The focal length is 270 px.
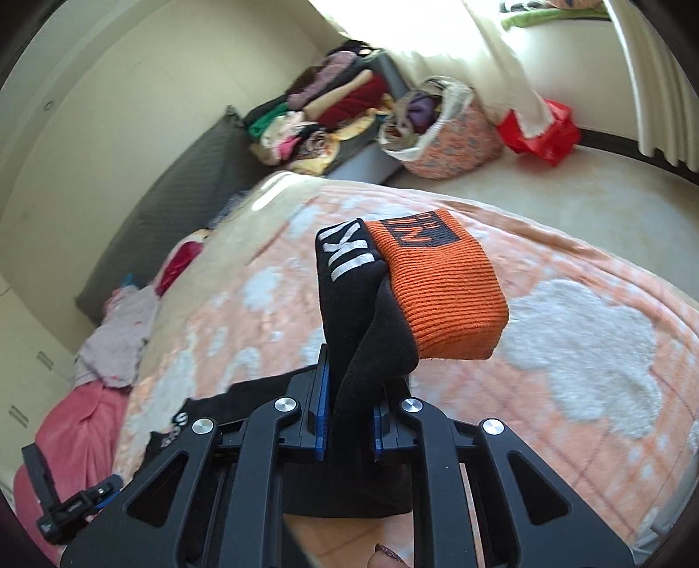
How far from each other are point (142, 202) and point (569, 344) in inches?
94.88

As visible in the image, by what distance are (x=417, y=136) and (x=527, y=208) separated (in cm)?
61.6

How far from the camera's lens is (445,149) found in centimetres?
107.0

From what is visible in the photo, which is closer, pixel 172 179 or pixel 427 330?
pixel 427 330

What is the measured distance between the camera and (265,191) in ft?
3.989

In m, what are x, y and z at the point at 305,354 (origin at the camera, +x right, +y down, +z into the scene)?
(-0.045, 0.073, 0.282)

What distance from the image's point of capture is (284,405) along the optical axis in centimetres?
7.5

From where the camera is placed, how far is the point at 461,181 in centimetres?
113.6

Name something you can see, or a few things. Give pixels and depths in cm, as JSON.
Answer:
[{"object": "red bag", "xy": [541, 131], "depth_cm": 76.9}, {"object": "cloth basket", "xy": [441, 131], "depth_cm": 101.0}]

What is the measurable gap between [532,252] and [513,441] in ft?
0.632

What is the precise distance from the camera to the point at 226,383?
0.341 meters

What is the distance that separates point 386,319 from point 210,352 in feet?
1.522

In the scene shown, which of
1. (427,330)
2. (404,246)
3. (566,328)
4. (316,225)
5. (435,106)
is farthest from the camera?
(435,106)

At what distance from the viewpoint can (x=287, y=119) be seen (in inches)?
53.24

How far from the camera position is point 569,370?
122 millimetres

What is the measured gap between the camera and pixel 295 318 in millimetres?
340

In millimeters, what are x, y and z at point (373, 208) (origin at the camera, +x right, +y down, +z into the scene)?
(41, -125, 414)

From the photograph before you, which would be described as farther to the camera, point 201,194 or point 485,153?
point 201,194
